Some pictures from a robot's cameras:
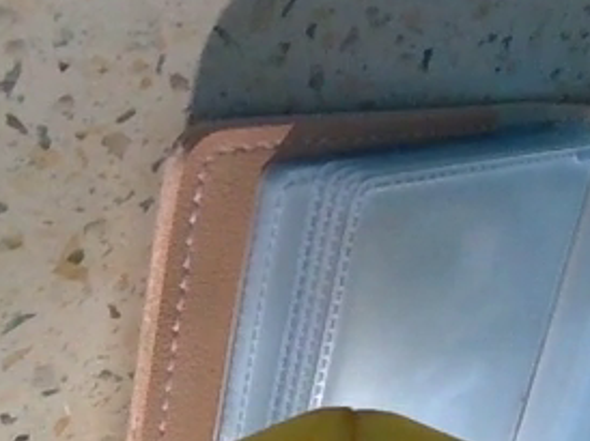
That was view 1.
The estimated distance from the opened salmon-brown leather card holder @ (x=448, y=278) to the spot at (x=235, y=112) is 43 millimetres.
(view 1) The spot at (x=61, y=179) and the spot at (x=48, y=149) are 4 millimetres apart.
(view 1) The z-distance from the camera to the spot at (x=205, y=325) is 106 millimetres.
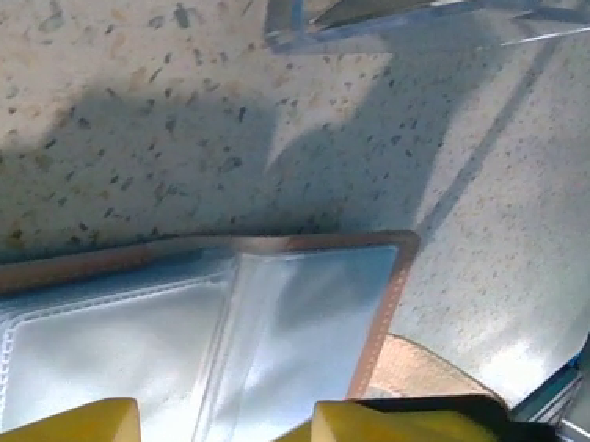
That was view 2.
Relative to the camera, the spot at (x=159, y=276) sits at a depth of 127 millimetres.
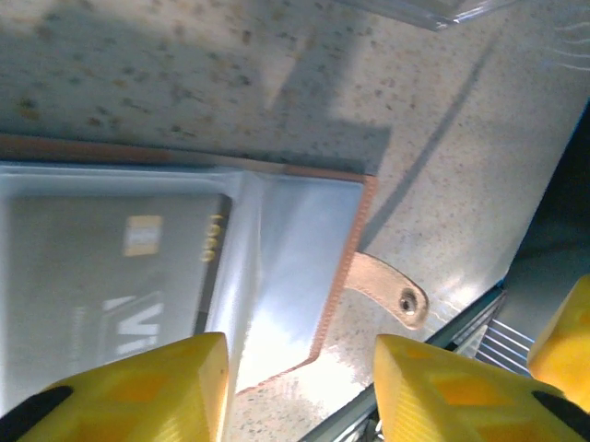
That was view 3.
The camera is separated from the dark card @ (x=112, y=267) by 89 millimetres.
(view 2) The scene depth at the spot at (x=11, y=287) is 103 millimetres.
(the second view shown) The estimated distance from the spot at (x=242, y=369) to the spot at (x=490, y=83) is 140 millimetres.
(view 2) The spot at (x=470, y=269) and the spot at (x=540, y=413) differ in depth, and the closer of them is the spot at (x=470, y=269).
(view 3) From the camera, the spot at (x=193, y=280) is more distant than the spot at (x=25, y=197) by 36 millimetres.
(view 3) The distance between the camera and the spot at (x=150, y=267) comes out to 96 millimetres.
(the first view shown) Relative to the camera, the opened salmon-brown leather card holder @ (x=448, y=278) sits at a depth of 126 millimetres.
